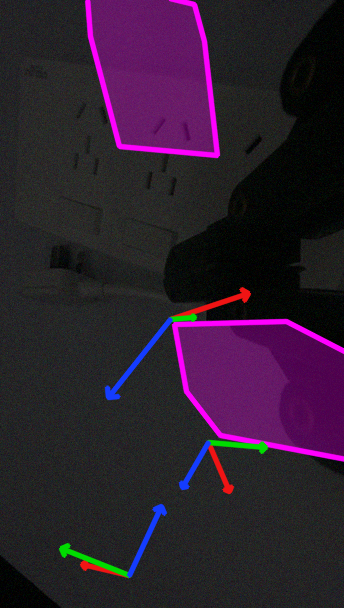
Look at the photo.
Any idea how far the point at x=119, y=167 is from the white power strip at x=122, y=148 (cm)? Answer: 0.8
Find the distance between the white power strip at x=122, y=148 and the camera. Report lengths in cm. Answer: 14.8
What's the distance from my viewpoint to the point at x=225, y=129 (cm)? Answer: 12.7
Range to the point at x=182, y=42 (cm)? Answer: 14.7
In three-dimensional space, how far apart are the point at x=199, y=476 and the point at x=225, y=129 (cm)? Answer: 21.0
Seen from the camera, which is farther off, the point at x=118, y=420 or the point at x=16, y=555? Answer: point at x=16, y=555
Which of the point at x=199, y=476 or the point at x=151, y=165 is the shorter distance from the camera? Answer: point at x=151, y=165
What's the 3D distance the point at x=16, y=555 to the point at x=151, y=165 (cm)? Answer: 45.1
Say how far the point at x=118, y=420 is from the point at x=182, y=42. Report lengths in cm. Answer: 23.3
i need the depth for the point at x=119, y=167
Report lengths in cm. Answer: 15.1
